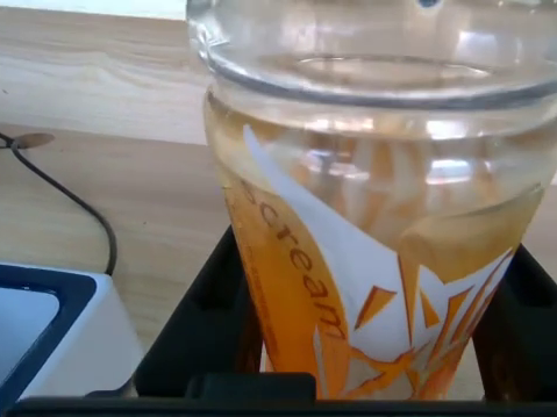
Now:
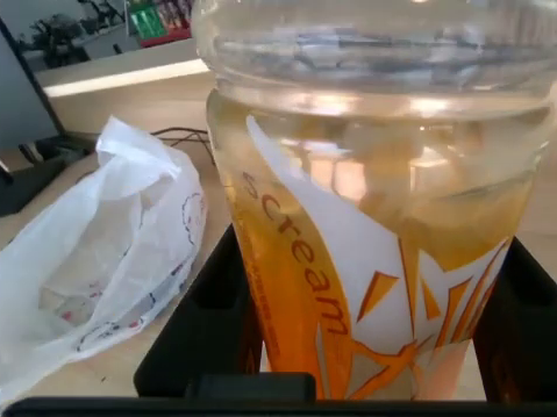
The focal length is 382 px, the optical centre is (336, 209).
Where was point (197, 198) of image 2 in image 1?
out of view
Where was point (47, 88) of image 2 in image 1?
out of view
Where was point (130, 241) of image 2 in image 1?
out of view
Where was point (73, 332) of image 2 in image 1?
out of view
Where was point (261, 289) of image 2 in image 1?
on the gripper
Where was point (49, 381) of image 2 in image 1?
out of view
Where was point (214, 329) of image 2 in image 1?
on the gripper
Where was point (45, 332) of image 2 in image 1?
out of view
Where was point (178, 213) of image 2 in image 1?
out of view
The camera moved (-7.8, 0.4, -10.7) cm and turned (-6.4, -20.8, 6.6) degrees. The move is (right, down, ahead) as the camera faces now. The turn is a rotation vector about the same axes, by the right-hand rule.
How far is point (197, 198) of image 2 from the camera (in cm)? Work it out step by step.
In image 1: out of view, so can't triangulate
Depth by eye ≈ 46.5 cm
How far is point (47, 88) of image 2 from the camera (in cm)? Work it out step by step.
In image 1: out of view, so can't triangulate
Depth by eye ≈ 64.2 cm
